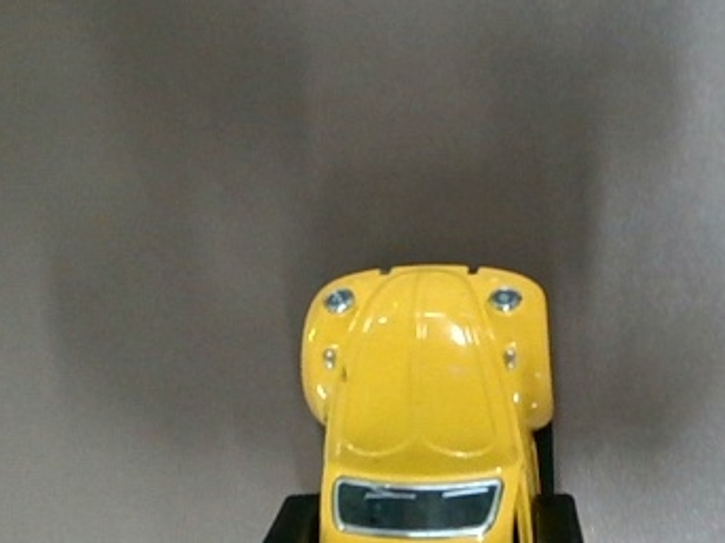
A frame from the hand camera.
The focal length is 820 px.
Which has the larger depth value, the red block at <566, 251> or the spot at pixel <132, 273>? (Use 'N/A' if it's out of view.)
N/A
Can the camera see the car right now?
Yes.
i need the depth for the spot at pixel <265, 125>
About 165 mm.
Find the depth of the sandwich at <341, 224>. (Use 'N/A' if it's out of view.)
N/A
